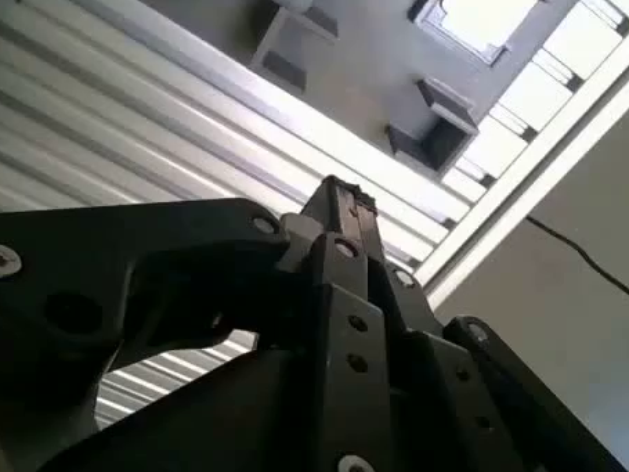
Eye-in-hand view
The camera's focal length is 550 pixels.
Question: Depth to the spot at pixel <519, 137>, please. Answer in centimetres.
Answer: Somewhere near 34.7 cm.

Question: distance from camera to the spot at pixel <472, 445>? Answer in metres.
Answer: About 0.076 m.

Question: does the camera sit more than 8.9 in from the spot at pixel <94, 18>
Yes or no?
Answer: yes

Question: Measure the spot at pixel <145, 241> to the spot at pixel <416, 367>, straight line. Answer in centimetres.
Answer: I get 5.0 cm.

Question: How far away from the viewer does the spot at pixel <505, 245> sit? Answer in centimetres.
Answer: Depth: 136.1 cm.

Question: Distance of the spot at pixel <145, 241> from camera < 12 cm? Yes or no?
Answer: yes

